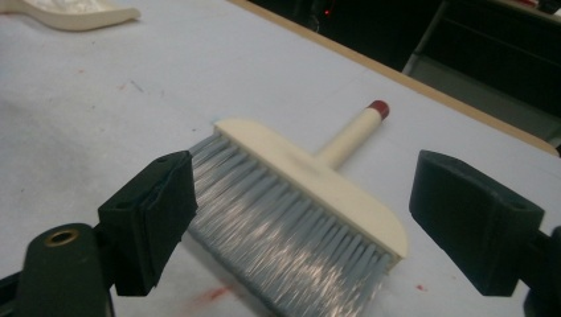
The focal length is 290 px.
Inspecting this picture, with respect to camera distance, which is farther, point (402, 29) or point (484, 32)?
point (402, 29)

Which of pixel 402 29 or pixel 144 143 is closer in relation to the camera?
pixel 144 143

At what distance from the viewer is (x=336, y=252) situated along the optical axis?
6.60 inches

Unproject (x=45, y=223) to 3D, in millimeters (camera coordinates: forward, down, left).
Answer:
(159, 36, 130)

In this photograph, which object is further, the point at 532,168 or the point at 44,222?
the point at 532,168

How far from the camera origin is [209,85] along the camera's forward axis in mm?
298

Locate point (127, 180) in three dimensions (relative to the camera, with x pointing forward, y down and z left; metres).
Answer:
(0.192, 0.014, 0.102)

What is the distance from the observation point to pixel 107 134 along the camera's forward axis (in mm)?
217

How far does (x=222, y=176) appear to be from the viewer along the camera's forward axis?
0.192 m

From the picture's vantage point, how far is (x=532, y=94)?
1318mm

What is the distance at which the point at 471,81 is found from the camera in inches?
55.94

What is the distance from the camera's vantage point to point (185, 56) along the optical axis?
33.1 centimetres

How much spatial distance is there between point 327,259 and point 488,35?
1.578m

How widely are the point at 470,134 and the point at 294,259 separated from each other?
30.7 cm

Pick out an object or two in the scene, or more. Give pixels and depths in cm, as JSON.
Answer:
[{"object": "grey-bristled cream brush", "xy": [311, 177], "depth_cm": 19.9}]

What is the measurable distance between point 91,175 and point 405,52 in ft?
5.511

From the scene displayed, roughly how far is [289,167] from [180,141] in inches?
3.62

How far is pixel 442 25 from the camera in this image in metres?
1.369
